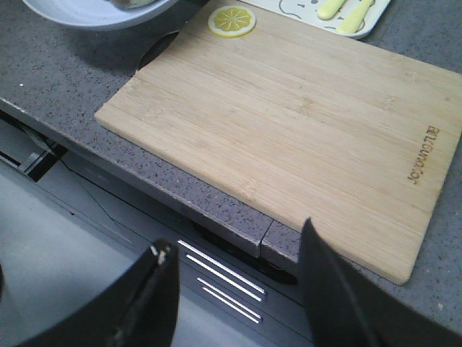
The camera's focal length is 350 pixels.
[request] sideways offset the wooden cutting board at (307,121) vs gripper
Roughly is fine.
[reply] right by 7 centimetres
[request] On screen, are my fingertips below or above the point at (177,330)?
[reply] above
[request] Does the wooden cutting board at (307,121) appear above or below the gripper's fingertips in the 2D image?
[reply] above
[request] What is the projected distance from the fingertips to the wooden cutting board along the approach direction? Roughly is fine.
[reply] 25 centimetres
